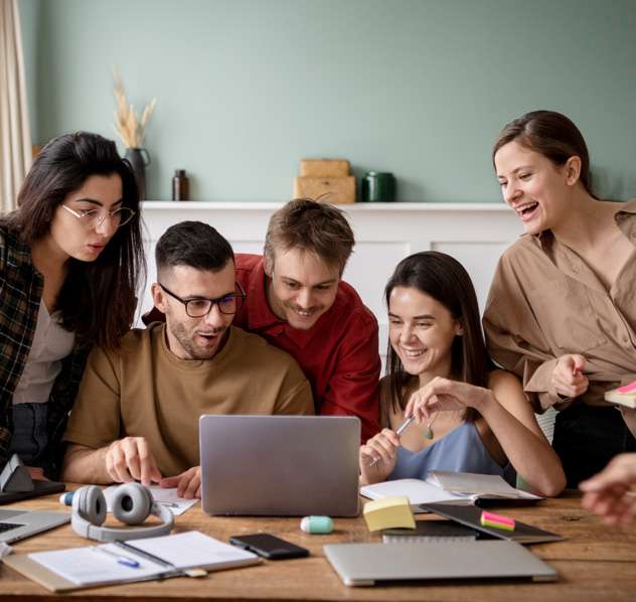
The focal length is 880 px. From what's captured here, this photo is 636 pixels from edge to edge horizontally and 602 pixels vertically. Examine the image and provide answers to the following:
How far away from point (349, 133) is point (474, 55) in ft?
2.67

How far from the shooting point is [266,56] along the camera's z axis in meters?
4.98

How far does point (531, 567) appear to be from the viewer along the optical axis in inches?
54.7

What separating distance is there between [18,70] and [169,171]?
0.96m

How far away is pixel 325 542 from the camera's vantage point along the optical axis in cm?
156

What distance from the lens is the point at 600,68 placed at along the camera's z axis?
4.88m

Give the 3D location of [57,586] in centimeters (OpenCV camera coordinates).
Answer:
(-39, 42, 130)

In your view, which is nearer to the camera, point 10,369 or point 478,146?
point 10,369

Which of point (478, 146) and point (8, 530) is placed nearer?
point (8, 530)

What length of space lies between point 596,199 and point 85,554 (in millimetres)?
1662

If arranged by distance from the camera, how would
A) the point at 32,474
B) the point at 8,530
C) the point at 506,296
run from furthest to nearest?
1. the point at 506,296
2. the point at 32,474
3. the point at 8,530

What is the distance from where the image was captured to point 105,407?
2207 millimetres

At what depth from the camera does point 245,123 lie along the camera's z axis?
5.02m

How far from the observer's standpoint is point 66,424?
229cm

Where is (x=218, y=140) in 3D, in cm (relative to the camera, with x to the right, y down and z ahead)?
(-57, -92, 503)

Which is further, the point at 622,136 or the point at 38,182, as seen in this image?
the point at 622,136

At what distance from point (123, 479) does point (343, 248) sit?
2.78 feet

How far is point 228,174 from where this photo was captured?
5035mm

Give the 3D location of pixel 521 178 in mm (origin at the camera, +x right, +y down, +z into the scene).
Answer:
(535, -321, 2305)

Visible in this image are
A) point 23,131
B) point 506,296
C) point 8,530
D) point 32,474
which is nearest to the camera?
point 8,530

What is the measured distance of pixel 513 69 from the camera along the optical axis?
4.89 meters

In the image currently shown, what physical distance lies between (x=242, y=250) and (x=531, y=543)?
11.8ft

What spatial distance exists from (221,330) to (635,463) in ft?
3.59
